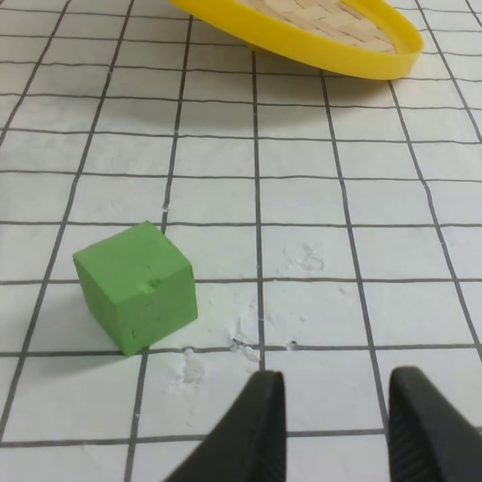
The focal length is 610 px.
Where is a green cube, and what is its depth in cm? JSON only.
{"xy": [133, 267], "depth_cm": 24.0}
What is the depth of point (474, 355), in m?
0.265
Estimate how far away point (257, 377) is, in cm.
11.2
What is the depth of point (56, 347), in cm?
25.2
